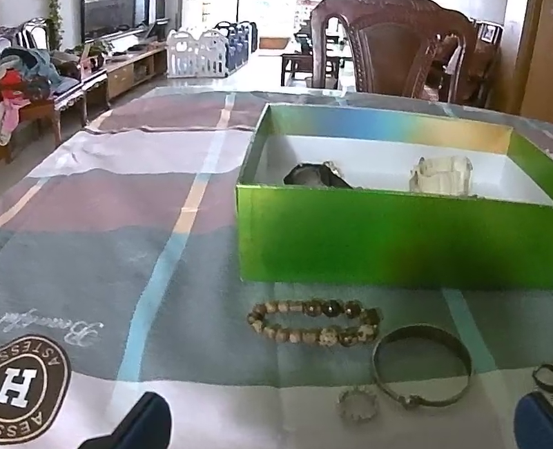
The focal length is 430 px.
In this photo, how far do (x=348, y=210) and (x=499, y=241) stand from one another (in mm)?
108

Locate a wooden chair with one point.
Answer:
(396, 44)

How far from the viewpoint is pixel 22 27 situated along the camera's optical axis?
2.73m

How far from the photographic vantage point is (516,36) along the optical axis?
1.97 metres

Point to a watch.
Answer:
(313, 175)

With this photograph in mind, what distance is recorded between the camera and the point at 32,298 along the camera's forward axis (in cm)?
27.3

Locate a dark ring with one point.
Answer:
(548, 376)

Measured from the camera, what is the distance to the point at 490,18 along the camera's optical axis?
8.388ft

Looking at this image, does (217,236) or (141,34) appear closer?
(217,236)

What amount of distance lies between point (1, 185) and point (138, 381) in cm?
276.7

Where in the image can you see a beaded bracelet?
[317, 321]

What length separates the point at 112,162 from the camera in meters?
0.48

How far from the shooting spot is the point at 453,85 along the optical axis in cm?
103.3

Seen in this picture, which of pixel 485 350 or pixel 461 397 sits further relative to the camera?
pixel 485 350

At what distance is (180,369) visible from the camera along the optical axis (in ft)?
0.73

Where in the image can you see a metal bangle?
(422,366)

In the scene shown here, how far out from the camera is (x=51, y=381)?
8.29 inches

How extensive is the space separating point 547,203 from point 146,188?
1.286 ft

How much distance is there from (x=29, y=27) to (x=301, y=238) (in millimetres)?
3716

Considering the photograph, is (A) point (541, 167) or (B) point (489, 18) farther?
(B) point (489, 18)

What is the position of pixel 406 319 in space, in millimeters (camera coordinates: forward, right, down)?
(257, 83, 60)

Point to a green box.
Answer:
(420, 244)

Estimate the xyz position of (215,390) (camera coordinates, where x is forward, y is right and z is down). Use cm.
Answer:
(21.2, -3.4, 8.6)
